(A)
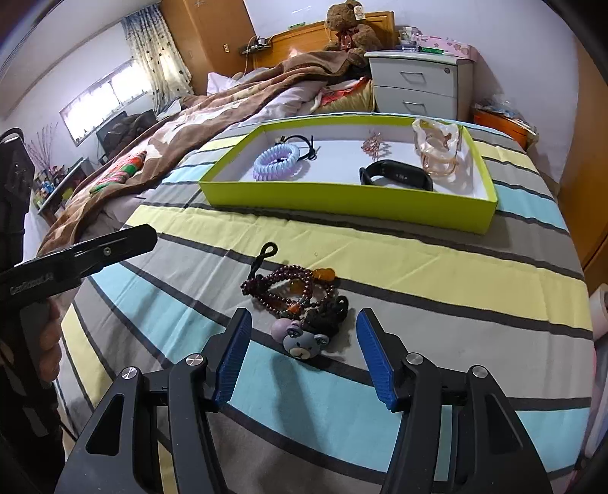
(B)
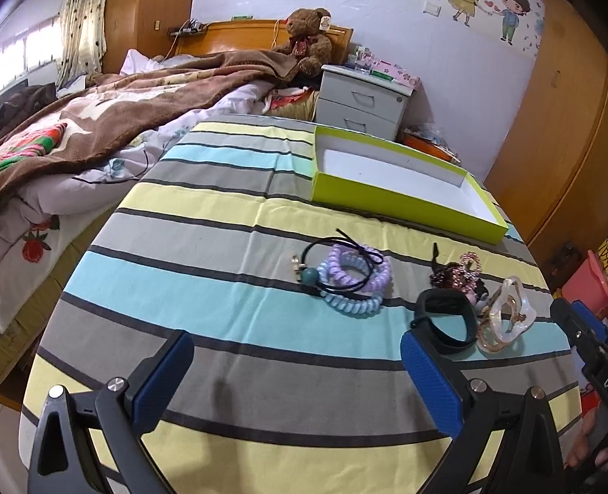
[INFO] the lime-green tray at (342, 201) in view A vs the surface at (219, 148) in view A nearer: lime-green tray at (342, 201) in view A
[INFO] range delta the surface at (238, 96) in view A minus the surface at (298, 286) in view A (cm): 87.8
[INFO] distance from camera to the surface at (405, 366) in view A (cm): 7.2
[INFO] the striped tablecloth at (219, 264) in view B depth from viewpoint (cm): 17.8
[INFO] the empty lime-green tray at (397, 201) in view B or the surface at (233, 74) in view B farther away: surface at (233, 74) in view B
